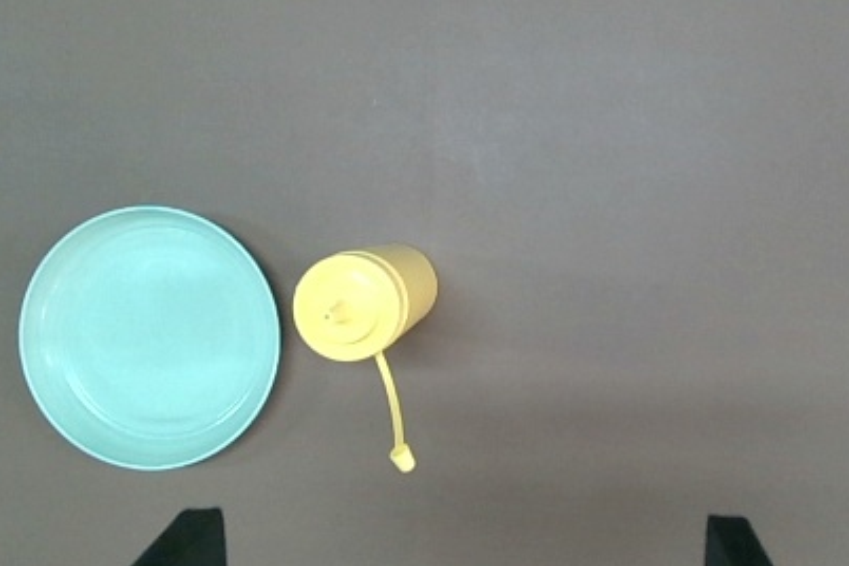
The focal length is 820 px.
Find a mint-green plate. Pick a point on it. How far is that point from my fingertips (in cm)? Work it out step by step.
Where the fingertips would meet: at (473, 535), depth ≈ 16.4 cm
Mint-green plate: at (148, 319), depth ≈ 62.5 cm
Ahead = object depth - fingertip depth = 62.5 - 16.4 = 46.1 cm
Right of the fingertips ≈ -28.0 cm
Down from the fingertips ≈ 0.3 cm
Straight-line distance = sqrt(ahead^2 + right^2 + down^2) = sqrt(46.1^2 + (-28.0)^2 + 0.3^2) = 53.9 cm
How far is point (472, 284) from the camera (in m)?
0.627
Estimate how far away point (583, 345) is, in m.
0.626
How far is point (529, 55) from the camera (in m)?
0.624
